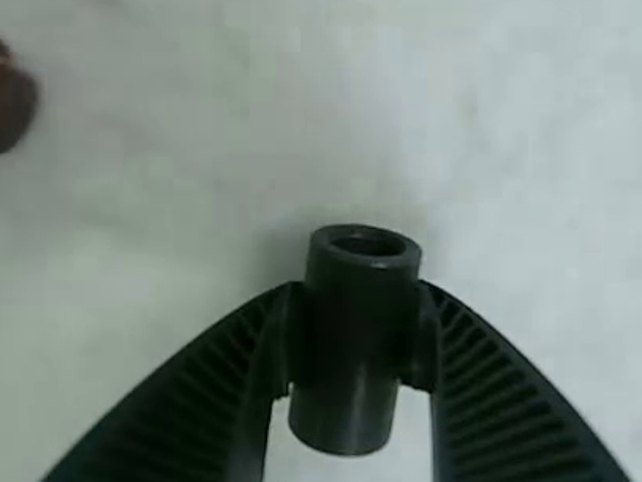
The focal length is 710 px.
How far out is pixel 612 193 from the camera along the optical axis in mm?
125

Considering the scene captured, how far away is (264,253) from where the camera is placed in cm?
13.2

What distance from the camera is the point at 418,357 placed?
0.389ft

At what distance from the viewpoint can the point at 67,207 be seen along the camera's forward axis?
13.1 cm

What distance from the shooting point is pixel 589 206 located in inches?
4.94

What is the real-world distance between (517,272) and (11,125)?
9.1cm

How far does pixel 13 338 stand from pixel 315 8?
0.084 m

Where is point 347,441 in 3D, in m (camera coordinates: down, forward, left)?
(0.034, 0.124, -0.005)

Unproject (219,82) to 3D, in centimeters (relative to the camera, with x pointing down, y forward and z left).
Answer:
(-2.7, 12.1, 1.7)

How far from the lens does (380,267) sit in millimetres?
114

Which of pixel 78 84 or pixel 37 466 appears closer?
pixel 78 84

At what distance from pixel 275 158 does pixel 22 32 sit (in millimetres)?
46

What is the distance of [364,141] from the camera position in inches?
4.86

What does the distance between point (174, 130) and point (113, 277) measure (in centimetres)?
3.1

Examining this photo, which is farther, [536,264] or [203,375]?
[536,264]

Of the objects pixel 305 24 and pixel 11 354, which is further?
pixel 11 354

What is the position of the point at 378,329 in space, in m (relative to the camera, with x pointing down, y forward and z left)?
(0.015, 0.117, -0.009)

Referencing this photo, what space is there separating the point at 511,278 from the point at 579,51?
0.139 ft

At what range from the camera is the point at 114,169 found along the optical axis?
128mm

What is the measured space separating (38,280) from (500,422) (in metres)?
0.088

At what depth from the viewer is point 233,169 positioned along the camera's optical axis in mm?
127
